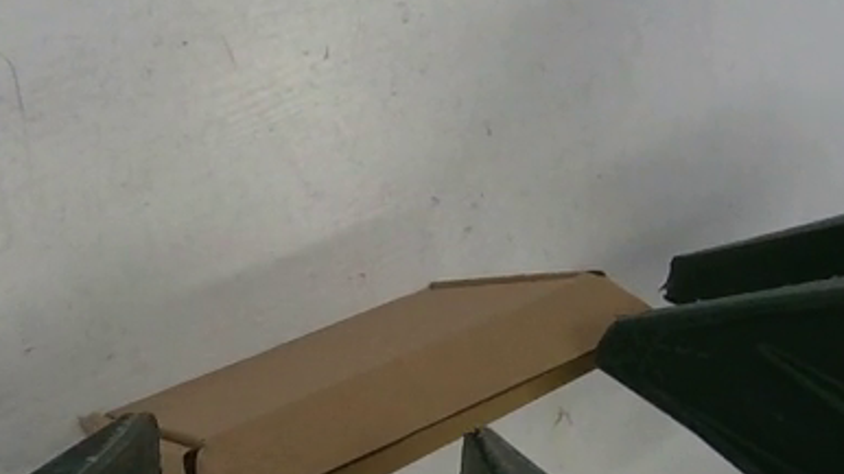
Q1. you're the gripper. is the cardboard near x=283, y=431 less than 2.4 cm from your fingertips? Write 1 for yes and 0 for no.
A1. 0

